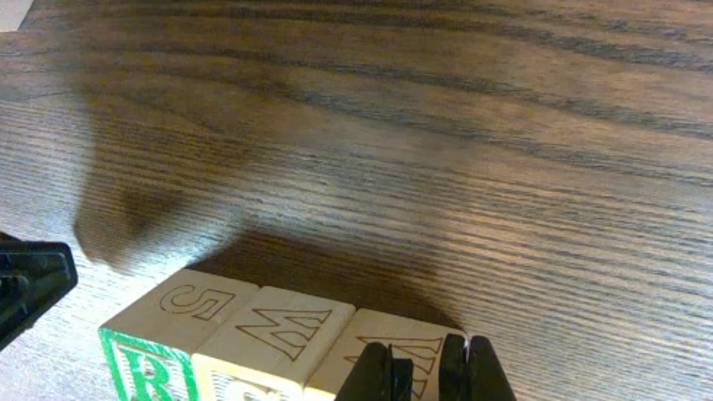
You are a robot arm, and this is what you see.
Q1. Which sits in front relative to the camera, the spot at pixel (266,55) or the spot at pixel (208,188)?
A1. The spot at pixel (266,55)

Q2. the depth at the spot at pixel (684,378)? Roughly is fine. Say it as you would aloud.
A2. Ten centimetres

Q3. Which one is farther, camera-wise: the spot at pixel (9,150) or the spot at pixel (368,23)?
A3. The spot at pixel (9,150)

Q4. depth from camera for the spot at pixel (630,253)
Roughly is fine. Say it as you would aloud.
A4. Nine centimetres

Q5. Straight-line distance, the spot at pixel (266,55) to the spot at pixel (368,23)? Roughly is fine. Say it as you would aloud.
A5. Three centimetres

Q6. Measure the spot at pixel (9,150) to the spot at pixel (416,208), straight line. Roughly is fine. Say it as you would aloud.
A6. Fourteen centimetres

